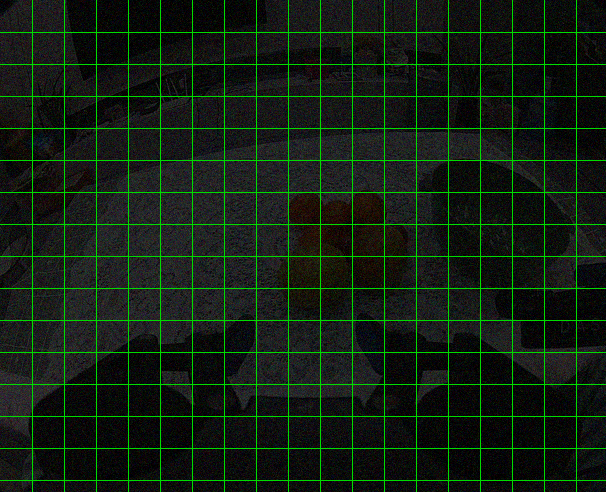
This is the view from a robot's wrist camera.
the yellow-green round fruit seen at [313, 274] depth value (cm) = 25.2
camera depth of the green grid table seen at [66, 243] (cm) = 40.4
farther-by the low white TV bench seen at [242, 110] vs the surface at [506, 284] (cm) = 115.7
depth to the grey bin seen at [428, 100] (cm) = 126.4
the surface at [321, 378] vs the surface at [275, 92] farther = surface at [275, 92]
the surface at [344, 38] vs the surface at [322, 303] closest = surface at [322, 303]
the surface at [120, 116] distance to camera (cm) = 142.4
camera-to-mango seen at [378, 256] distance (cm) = 26.6
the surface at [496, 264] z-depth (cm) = 22.7
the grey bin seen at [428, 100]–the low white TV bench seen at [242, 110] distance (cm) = 102.2
